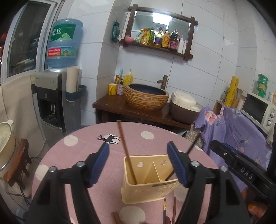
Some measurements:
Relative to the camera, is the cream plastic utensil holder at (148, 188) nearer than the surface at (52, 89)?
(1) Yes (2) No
1
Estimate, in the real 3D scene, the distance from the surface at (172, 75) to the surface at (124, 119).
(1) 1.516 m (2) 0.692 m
2
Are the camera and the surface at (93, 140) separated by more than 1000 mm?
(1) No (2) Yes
1
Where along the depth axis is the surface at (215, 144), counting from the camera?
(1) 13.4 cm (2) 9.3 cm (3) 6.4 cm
1
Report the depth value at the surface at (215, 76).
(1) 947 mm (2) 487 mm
1
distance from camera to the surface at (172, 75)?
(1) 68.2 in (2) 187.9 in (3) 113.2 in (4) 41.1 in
4
